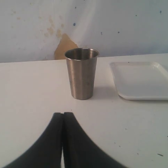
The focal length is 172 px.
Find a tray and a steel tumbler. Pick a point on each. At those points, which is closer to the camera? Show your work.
Tray: pixel (139, 81), depth ≈ 53.9 cm
Steel tumbler: pixel (81, 73), depth ≈ 42.3 cm
Depths: 42.3 < 53.9
Closer: steel tumbler
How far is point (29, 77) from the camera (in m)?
0.611
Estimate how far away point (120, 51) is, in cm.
77.0
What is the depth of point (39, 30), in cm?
72.7
